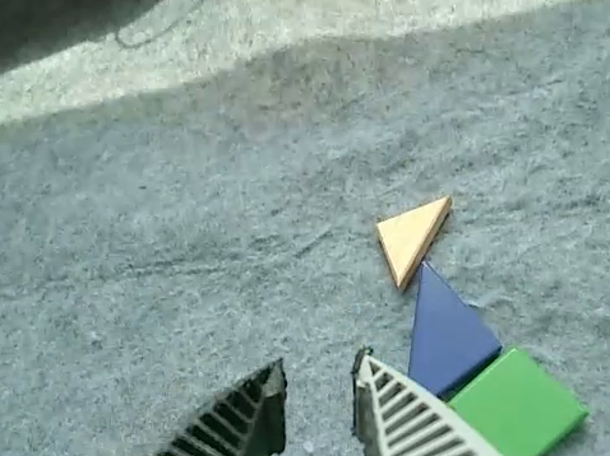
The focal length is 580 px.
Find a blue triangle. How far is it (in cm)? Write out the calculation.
Pixel: (454, 344)
Opposite edges: (409, 359), (465, 303)
Apparent size = sqrt((465 - 409)**2 + (359 - 303)**2) = 79 px
Actual size ~ 3.1 cm
Distance = focal length * actual size / apparent size = 580 * 3.1 / 79 = 22.8 cm
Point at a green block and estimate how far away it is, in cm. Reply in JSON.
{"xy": [522, 410], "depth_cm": 20.6}
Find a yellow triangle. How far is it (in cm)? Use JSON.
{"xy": [406, 233], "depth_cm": 24.4}
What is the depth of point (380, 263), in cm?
25.1
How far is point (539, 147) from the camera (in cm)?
24.9
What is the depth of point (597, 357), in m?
0.214
